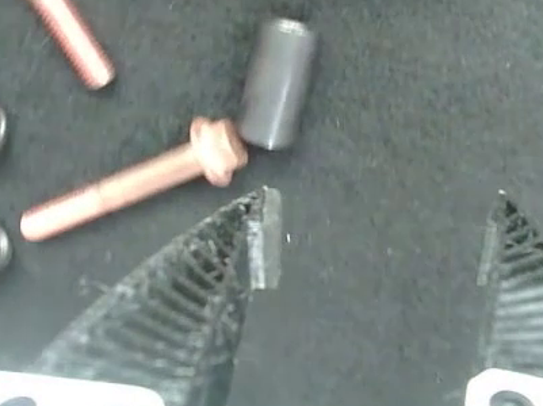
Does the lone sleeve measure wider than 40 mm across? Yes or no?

No.

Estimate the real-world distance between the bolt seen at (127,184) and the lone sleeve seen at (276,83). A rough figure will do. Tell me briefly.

Somewhere around 55 mm.

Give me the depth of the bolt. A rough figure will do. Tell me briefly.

Close to 185 mm.

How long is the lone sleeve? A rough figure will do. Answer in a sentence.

My estimate is 39 mm.

